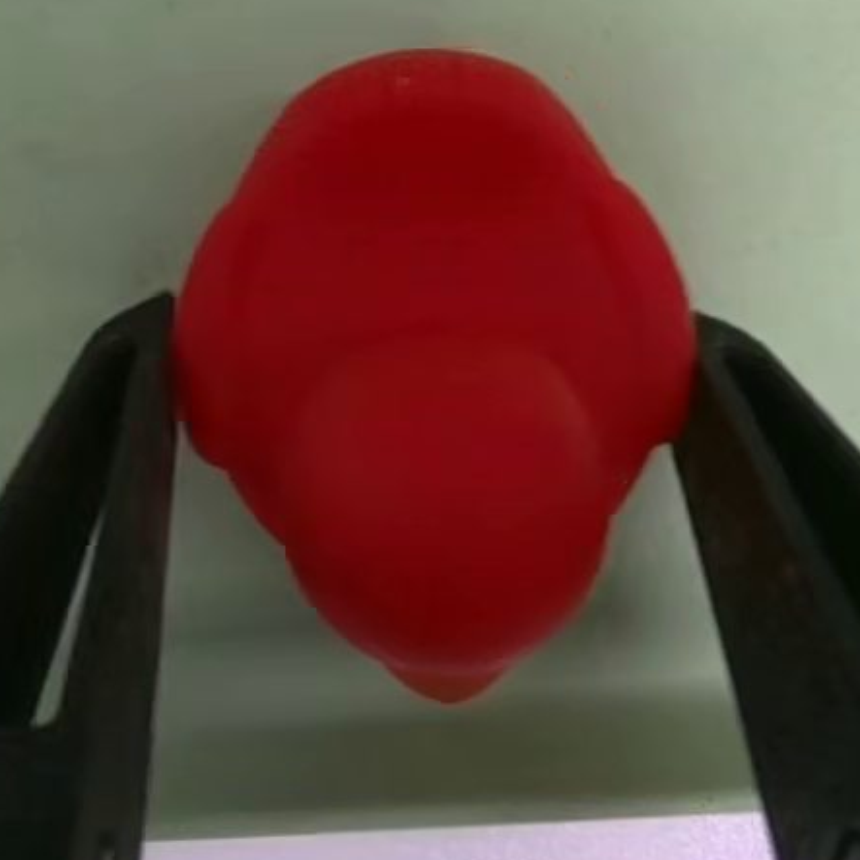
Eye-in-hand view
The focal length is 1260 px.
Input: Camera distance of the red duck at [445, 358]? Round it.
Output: Maybe 11 centimetres.
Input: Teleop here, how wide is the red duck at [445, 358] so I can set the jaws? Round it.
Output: It measures about 5 centimetres.
